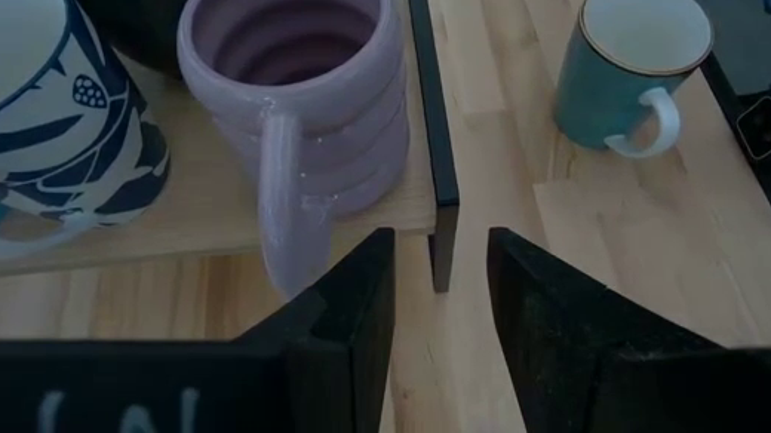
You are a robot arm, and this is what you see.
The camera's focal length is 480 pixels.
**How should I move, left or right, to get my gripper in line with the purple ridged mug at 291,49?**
My answer: left.

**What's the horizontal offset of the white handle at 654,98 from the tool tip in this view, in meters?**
0.17 m to the right, approximately.

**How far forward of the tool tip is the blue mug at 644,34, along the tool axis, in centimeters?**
The blue mug at 644,34: 27 cm.

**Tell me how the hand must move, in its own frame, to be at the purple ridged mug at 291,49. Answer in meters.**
You'd move 0.07 m to the left, 0.03 m up and 0.14 m forward.

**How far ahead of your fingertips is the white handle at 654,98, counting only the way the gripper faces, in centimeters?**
About 24 cm.

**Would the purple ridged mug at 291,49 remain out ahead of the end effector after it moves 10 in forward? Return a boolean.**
False

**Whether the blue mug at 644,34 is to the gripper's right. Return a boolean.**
True

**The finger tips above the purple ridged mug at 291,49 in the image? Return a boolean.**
False.

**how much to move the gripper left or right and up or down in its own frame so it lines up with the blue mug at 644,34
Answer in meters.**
To line the gripper up with the blue mug at 644,34 in its own frame, it should move 0.16 m to the right and 0.03 m up.

